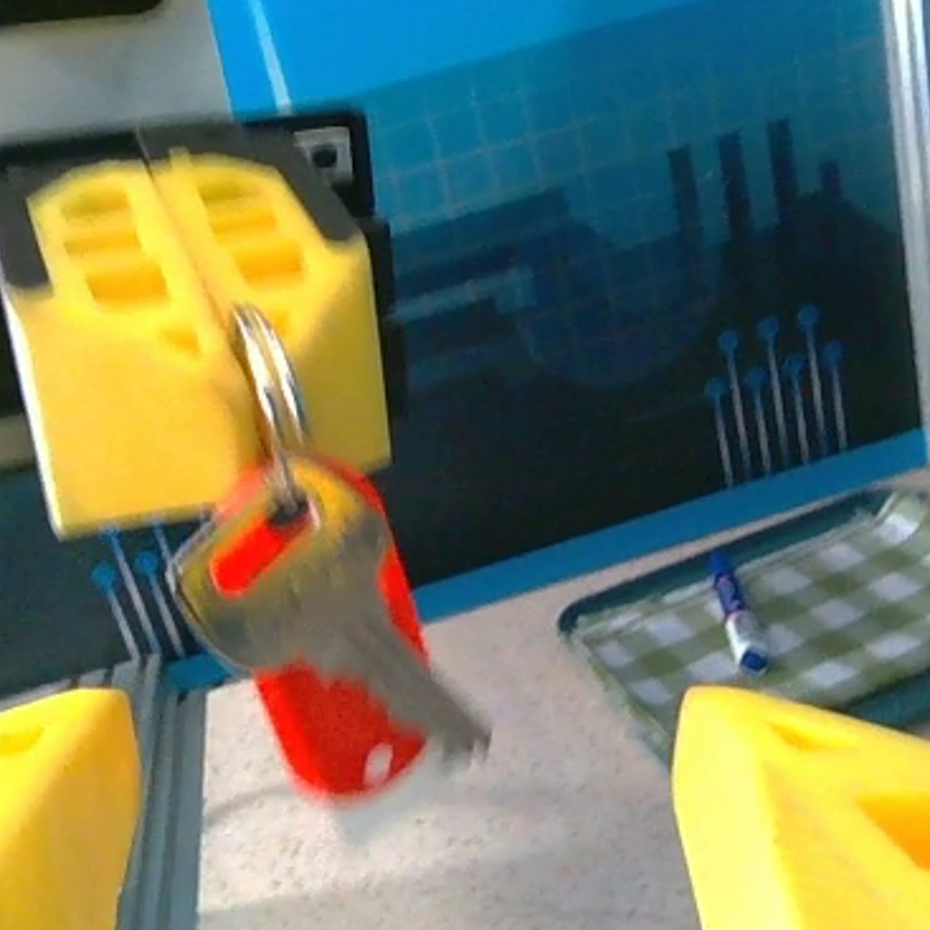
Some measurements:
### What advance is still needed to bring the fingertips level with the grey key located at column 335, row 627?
2.5 cm

